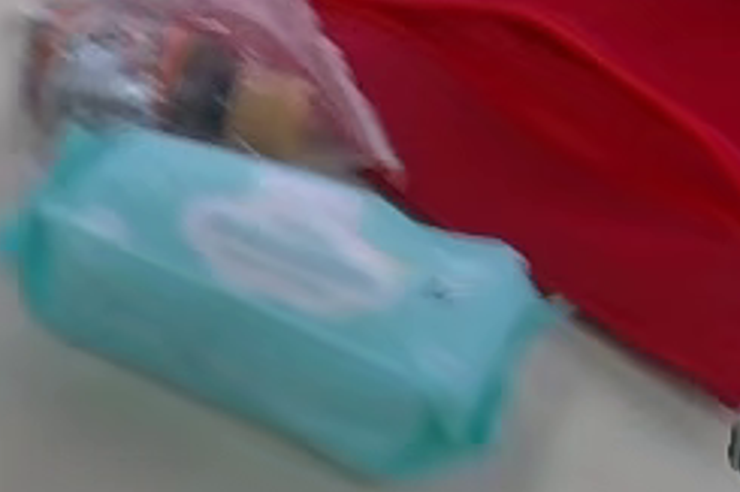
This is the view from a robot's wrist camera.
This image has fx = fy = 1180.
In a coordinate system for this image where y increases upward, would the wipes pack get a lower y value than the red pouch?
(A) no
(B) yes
(B) yes

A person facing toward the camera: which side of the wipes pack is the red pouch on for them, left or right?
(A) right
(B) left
(B) left

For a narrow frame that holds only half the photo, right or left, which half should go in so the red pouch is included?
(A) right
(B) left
(A) right

